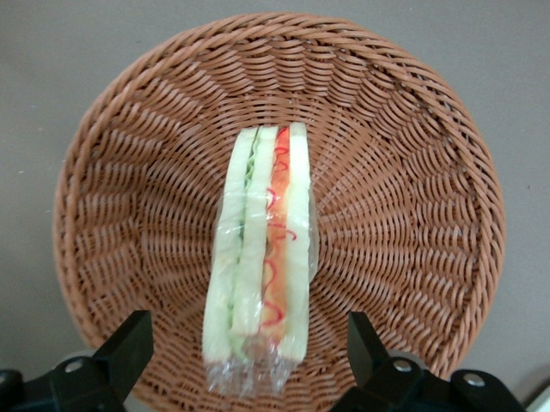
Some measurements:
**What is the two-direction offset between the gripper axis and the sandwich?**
right by 0.4cm and up by 2.8cm

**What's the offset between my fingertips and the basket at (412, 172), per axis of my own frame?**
right by 11.3cm, up by 6.6cm and forward by 9.4cm

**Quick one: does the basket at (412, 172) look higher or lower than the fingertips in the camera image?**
higher

